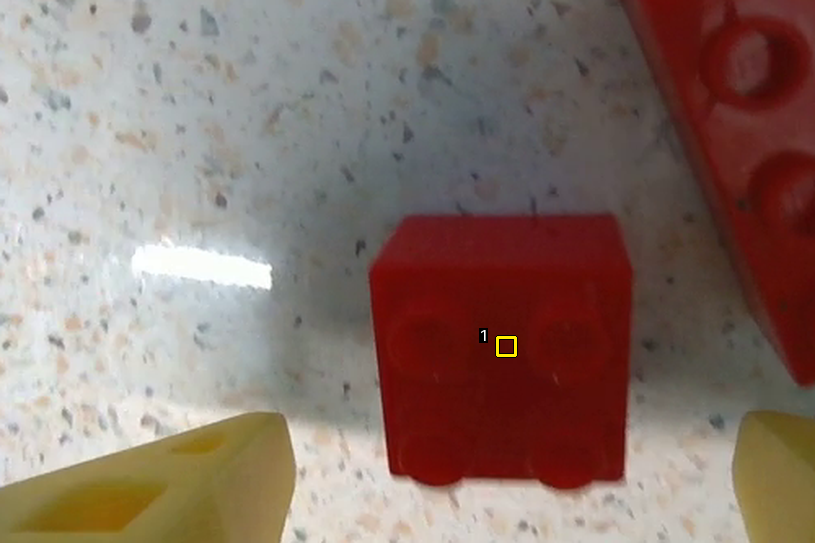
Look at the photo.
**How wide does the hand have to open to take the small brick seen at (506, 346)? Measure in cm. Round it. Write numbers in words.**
three centimetres

